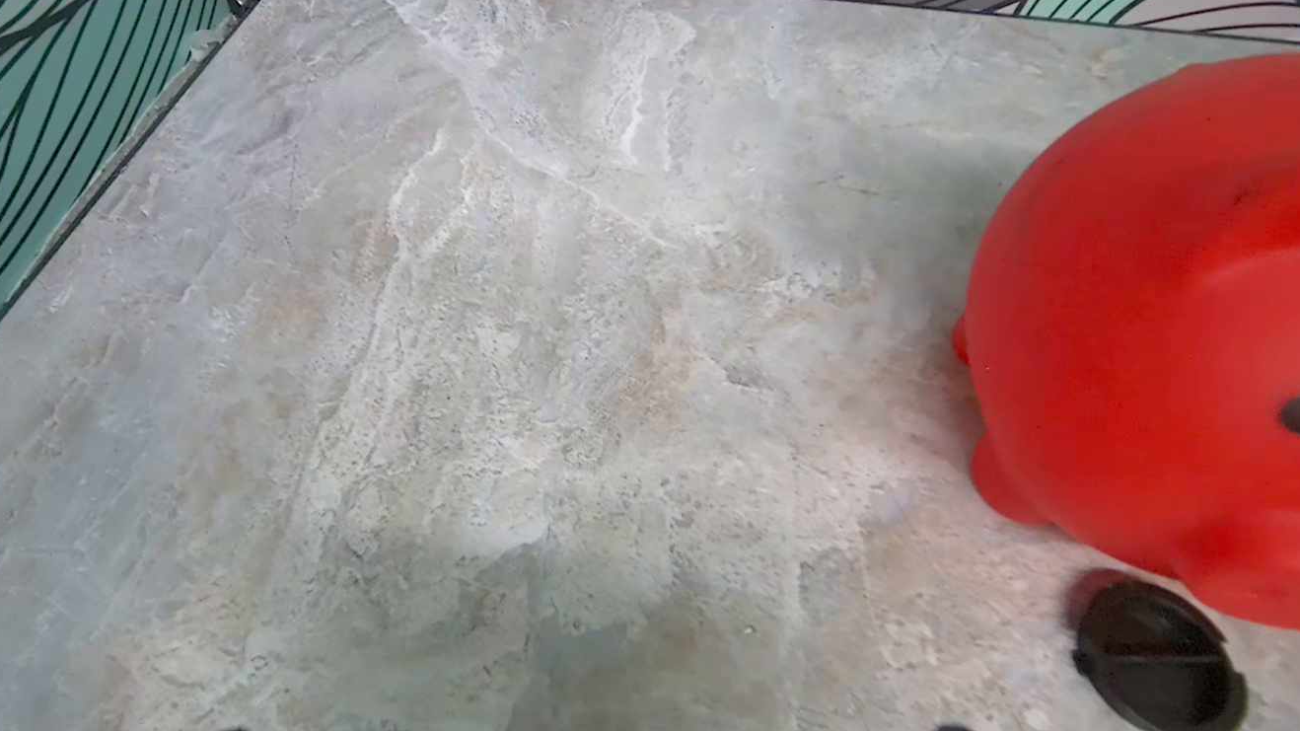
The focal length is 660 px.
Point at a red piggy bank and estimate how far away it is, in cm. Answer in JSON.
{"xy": [1250, 338], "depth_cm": 11.6}
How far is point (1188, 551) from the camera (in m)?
0.134
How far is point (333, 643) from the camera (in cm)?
17.5
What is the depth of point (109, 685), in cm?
17.2
